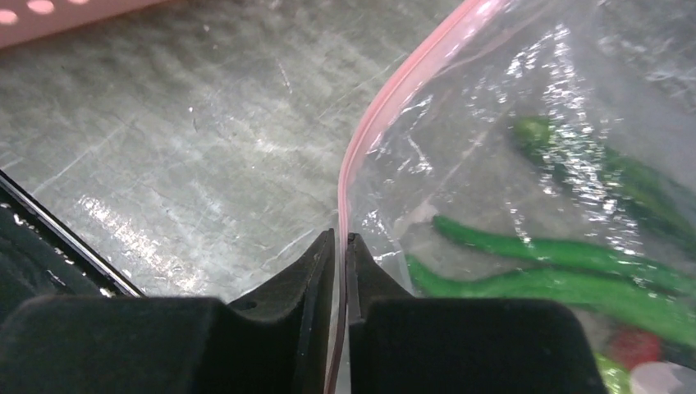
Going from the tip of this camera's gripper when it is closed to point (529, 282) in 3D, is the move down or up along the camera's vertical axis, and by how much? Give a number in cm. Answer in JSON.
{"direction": "down", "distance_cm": 3.2}

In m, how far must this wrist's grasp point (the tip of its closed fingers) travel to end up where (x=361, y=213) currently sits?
0.05

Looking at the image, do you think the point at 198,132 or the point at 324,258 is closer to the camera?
the point at 324,258

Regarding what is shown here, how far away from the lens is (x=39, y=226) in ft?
0.55

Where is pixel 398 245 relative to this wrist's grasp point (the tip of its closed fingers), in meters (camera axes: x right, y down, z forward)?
(0.030, 0.009, 0.047)

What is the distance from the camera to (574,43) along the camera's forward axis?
0.23 metres

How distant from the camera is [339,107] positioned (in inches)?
7.70

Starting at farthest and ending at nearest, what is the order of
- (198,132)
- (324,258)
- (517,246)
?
(517,246)
(198,132)
(324,258)

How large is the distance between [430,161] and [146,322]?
0.603ft

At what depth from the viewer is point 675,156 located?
0.761ft

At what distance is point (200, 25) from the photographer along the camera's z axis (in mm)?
186

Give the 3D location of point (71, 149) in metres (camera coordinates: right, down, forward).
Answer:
(-0.137, -0.022, 0.171)

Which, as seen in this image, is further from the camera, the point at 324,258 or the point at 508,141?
the point at 508,141

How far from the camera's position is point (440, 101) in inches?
8.09

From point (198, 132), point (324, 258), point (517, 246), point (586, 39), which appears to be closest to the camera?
point (324, 258)

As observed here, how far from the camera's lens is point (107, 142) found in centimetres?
17.4

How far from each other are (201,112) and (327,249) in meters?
0.11

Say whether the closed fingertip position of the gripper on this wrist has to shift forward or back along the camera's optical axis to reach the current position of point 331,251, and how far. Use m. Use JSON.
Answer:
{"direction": "back", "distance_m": 0.019}

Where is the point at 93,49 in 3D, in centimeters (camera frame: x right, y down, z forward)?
(-13.0, -7.3, 17.6)

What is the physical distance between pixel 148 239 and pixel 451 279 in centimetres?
15.9

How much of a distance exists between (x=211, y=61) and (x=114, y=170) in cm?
7.3

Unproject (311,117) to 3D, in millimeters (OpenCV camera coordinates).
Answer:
(-23, -42, 192)

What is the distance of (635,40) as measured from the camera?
0.23 metres

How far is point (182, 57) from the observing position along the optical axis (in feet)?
0.60

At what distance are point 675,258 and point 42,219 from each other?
35.7cm

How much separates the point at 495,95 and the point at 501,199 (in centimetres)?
6.2

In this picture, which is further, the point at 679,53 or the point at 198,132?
the point at 679,53
